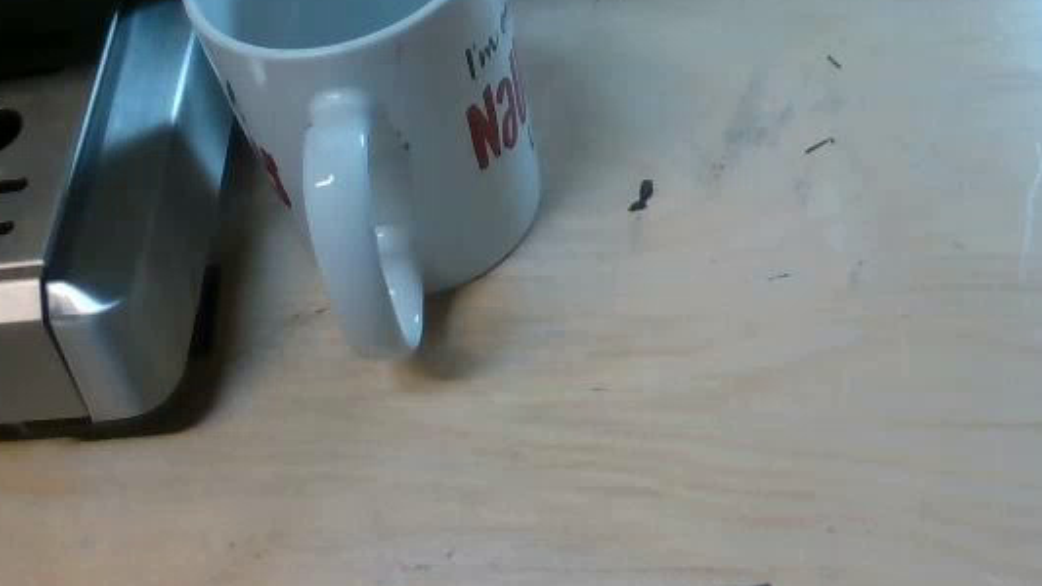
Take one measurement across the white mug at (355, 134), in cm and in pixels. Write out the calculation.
Real span ≈ 7.5 cm
Edge pixels: (259, 154), (526, 101)
Span in the image = sqrt((526 - 259)^2 + (154 - 101)^2) = 272 px
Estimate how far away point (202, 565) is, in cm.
32.3
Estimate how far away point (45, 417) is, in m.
0.339
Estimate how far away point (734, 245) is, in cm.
34.7
